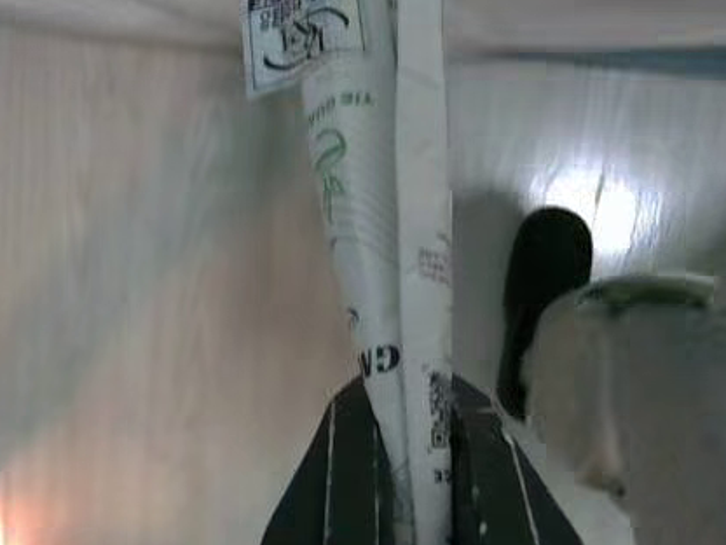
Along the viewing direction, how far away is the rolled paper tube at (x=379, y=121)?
Roughly 9.8cm.

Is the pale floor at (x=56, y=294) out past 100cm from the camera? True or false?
False

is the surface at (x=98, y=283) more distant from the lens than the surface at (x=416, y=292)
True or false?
True

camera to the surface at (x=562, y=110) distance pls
66.1cm or so.

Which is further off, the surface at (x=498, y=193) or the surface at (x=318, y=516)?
The surface at (x=498, y=193) is more distant.

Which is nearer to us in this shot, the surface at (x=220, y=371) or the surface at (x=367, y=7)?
The surface at (x=367, y=7) is the nearer one.

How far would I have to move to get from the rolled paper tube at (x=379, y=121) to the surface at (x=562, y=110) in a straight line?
I get 60.6cm.

